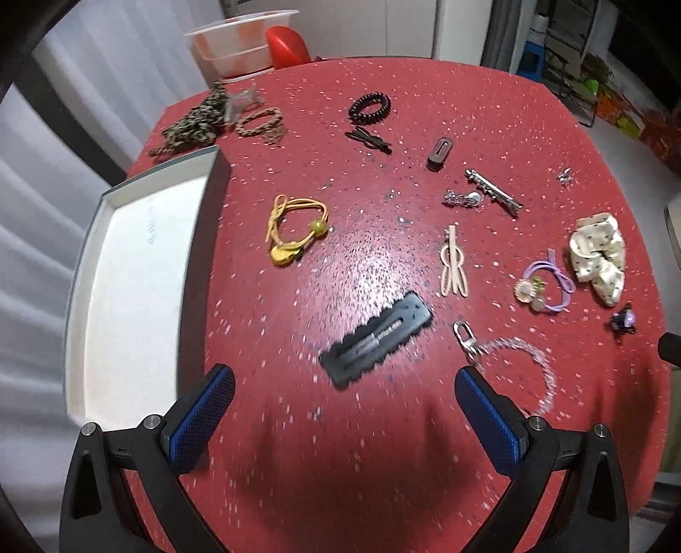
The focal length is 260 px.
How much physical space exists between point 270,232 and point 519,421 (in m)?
0.197

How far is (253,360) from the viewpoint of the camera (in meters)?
0.179

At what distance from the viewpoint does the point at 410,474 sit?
145 millimetres

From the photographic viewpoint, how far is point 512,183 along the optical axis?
0.679 feet

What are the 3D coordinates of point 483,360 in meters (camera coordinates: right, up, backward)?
(0.100, -0.049, -0.164)

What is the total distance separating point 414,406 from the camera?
160 millimetres

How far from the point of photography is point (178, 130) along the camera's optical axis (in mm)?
249

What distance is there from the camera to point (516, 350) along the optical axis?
162 mm

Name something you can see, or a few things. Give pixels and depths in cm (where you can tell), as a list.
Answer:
- black scalloped hair clip [377,340]: 17.1 cm
- open white box [141,272]: 20.9 cm
- purple hair tie [545,283]
- clear beaded bracelet [532,366]
- yellow hair tie [294,232]
- red speckled bench [383,447]: 15.3 cm

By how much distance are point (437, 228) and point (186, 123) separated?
33.0 cm

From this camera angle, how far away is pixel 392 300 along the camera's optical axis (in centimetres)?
18.3

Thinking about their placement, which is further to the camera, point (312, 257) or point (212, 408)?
point (312, 257)

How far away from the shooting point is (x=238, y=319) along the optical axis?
0.621 ft

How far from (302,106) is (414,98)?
0.141 metres

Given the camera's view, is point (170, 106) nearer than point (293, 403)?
No

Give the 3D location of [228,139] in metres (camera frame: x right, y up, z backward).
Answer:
(-0.139, 0.184, -0.261)

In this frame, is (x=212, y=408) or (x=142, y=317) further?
(x=142, y=317)

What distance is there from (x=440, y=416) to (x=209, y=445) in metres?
0.174
